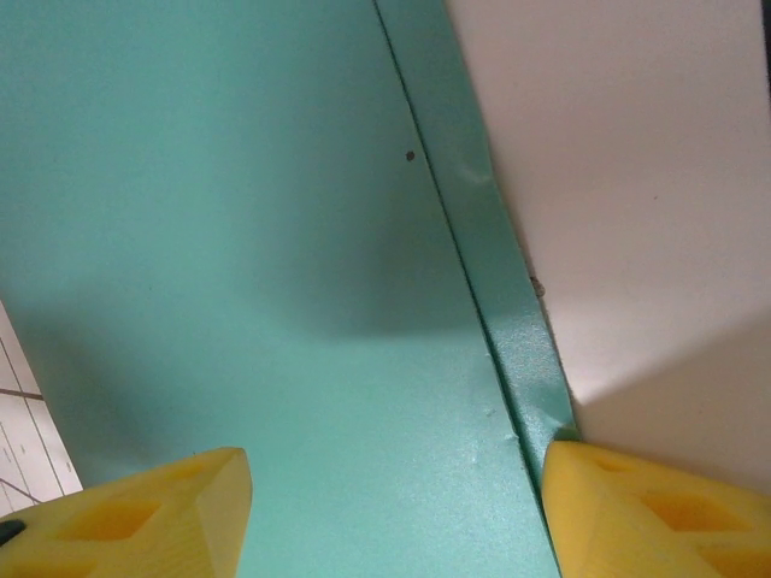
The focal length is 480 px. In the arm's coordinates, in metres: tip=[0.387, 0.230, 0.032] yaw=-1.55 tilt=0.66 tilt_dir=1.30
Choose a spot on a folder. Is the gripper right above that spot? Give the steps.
Folder: at (241, 241)
Where the gripper would land: (435, 434)
Gap right in the image ≈ -0.056 m
Gap up in the image ≈ 0.039 m
Image right, in the arm's axes = (cos(yaw), sin(yaw)) = (cos(-1.55), sin(-1.55)) = (0.021, -1.000)
Image up, in the arm's axes = (-sin(yaw), cos(yaw)) = (1.000, 0.021)
Move = gap right × image right + gap up × image up = -0.056 × (0.021, -1.000) + 0.039 × (1.000, 0.021) = (0.038, 0.057) m
New position = tip + move = (0.387, 0.230) + (0.038, 0.057) = (0.425, 0.287) m
Length of the move = √(0.038² + 0.057²) = 0.069 m
Lined up (within 0.02 m)? 0.069 ≥ 0.02, so no
